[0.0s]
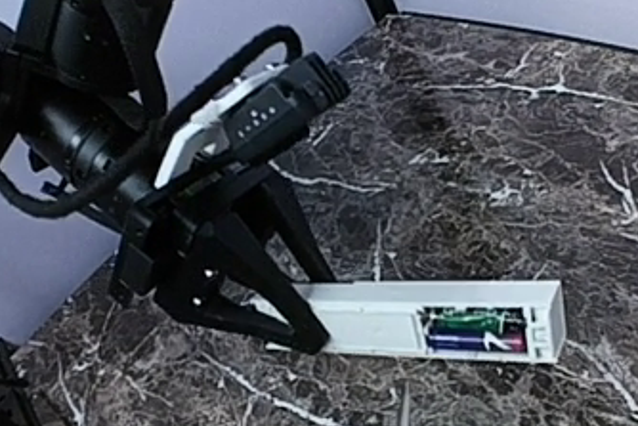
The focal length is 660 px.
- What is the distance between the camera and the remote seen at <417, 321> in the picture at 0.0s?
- about 11.2 inches
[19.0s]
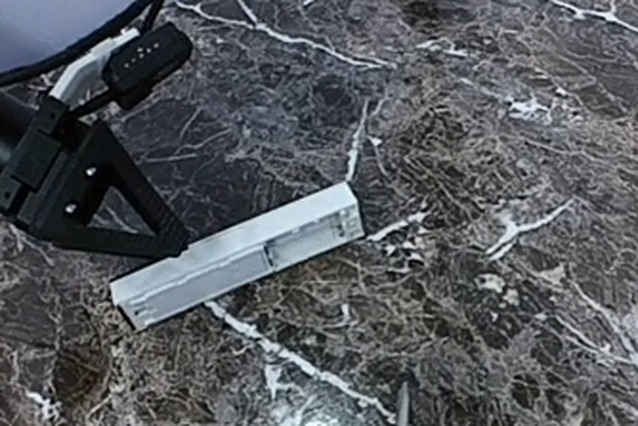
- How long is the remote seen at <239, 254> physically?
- about 5.9 inches
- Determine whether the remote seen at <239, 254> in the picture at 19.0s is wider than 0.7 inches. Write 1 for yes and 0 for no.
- 1
